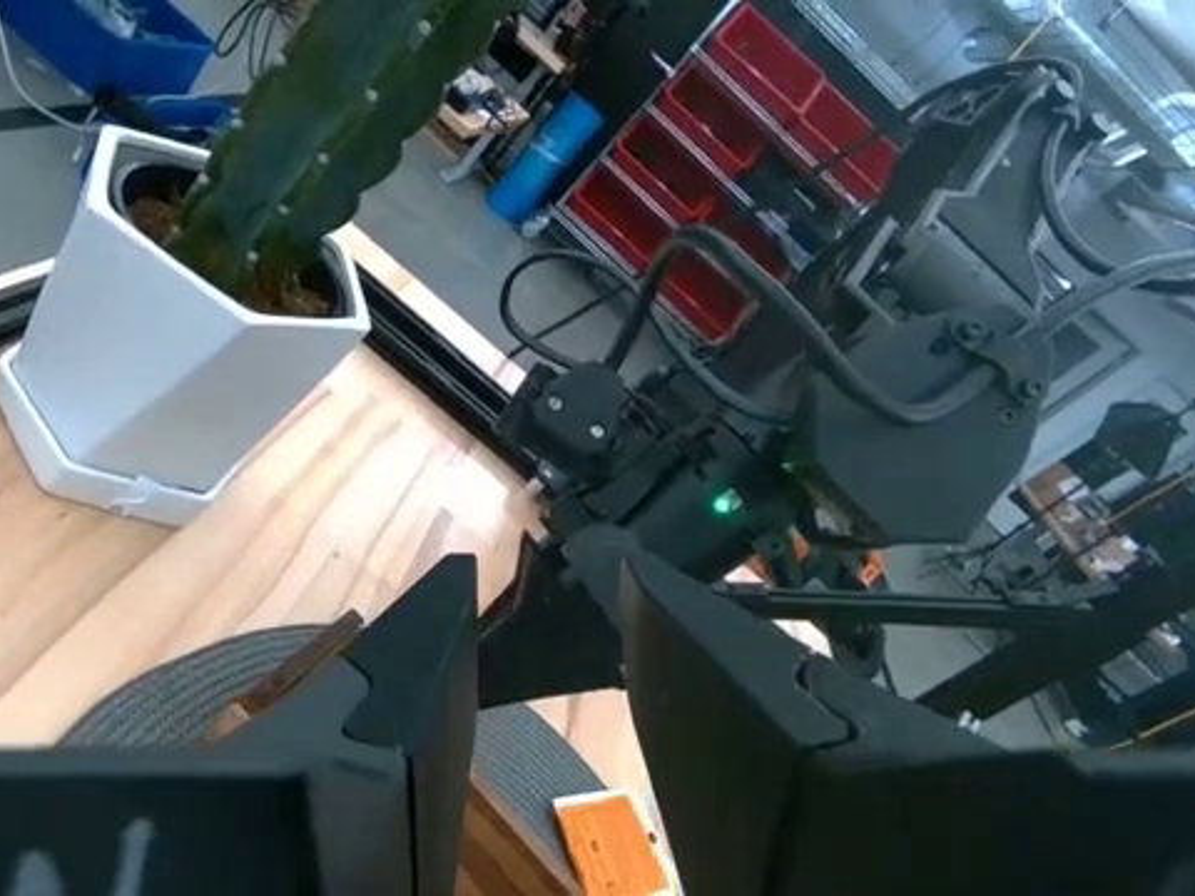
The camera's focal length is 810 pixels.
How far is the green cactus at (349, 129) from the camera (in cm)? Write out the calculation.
Physical size ≈ 6.0 cm
Endpoints: (271, 69), (395, 165)
Size in the image = √((395 − 271)² + (165 − 69)²) = 157 px
Depth = focal length × physical size / size in the image = 810 × 6.0 / 157 = 31.0 cm
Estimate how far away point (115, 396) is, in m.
0.346
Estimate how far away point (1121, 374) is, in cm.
453.9
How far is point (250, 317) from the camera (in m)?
0.320
